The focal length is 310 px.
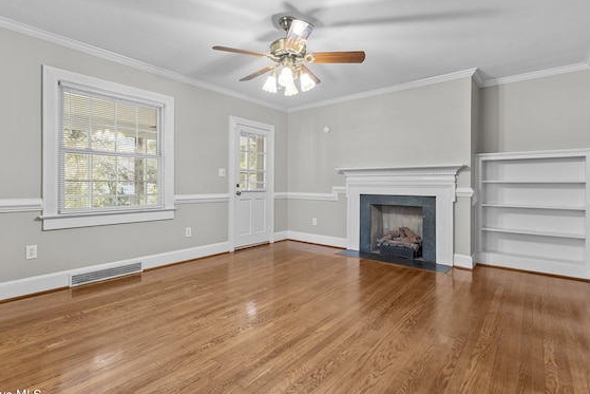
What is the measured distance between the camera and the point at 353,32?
286cm

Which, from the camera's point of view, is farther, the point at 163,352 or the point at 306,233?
the point at 306,233

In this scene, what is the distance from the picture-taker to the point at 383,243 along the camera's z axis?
4.61 metres

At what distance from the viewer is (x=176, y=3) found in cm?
239

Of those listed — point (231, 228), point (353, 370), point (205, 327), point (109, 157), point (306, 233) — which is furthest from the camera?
point (306, 233)

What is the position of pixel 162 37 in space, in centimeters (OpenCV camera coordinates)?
(-131, -156, 295)

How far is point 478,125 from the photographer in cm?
426

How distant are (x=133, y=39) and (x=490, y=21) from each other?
10.9ft

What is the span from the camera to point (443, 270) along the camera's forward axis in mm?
3847

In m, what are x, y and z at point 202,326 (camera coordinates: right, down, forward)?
(-0.69, 0.96, 2.29)

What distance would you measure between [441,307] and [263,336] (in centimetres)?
158

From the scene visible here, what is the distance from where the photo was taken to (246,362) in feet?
6.09

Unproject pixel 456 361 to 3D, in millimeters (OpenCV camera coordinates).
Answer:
(965, 985, 1928)

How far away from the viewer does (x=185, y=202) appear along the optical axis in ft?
13.5

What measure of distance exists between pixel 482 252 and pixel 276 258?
109 inches

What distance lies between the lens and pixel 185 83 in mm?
4068

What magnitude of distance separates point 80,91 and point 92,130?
41cm

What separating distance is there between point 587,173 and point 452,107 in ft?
5.20

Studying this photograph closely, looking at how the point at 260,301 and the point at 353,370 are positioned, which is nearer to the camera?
the point at 353,370

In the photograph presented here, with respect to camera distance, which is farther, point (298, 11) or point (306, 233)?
point (306, 233)

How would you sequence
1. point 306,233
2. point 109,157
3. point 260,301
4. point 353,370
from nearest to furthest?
1. point 353,370
2. point 260,301
3. point 109,157
4. point 306,233

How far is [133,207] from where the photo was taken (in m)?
3.62

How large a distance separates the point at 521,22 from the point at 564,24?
0.39 meters
